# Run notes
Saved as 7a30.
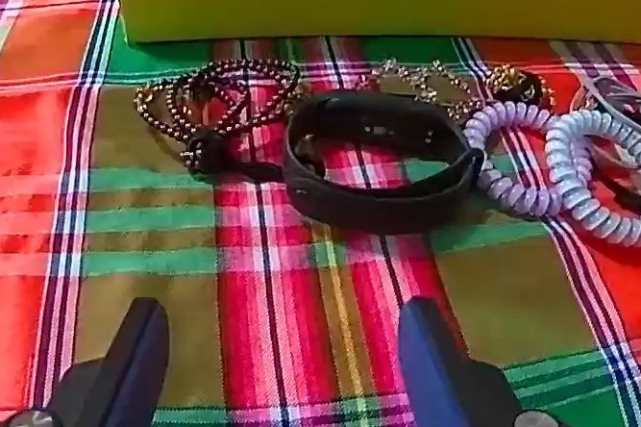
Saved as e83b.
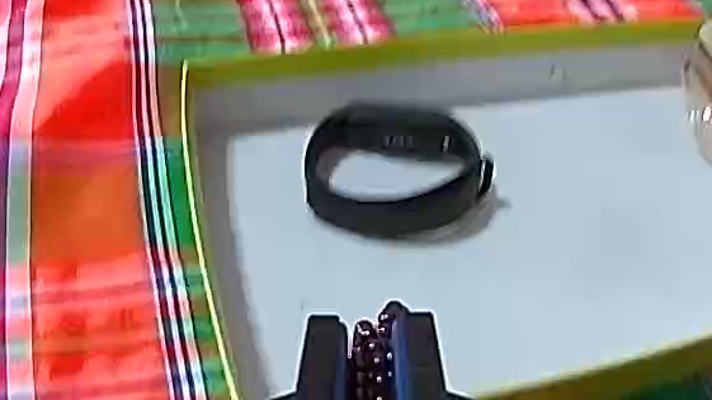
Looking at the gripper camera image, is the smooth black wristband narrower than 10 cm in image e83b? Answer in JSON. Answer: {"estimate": true}
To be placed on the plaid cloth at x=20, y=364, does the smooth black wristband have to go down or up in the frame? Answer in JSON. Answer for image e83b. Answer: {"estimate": "down"}
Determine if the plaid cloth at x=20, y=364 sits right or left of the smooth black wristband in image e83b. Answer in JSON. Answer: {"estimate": "left"}
